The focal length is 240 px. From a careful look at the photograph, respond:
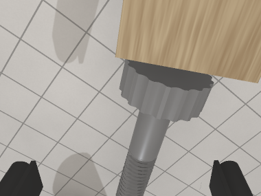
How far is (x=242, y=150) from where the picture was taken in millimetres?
146

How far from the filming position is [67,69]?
0.408 feet

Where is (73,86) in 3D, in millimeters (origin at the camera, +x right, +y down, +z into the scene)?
(-30, -6, 129)

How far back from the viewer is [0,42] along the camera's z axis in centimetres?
11.9

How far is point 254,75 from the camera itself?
7.2cm

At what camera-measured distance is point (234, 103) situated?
0.130 m

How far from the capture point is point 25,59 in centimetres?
12.3

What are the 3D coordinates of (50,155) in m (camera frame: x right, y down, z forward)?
(-0.050, 0.036, 0.154)

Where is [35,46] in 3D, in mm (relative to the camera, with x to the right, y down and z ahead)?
(-46, -25, 119)

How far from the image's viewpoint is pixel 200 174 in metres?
0.158

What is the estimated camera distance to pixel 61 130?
14.4 cm

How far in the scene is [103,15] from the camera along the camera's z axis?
110mm

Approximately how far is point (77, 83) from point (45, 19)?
34 mm
